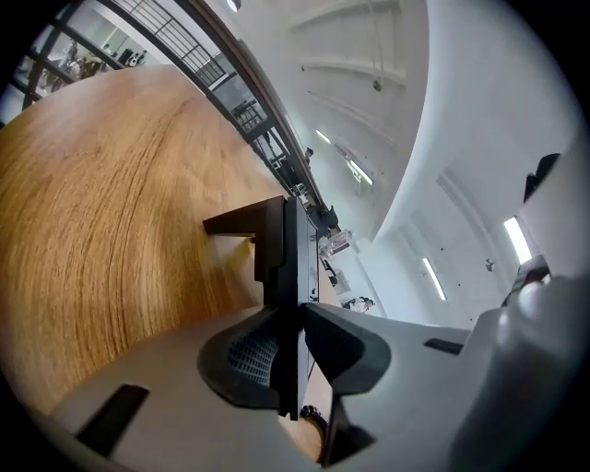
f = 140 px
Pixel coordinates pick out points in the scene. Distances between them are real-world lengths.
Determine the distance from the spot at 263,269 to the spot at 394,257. Around 496 centimetres
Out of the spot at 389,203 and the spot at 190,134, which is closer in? The spot at 190,134
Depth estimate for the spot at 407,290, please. Around 338 centimetres
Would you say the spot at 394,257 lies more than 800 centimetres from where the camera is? No
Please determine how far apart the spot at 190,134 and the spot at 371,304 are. Around 477 centimetres
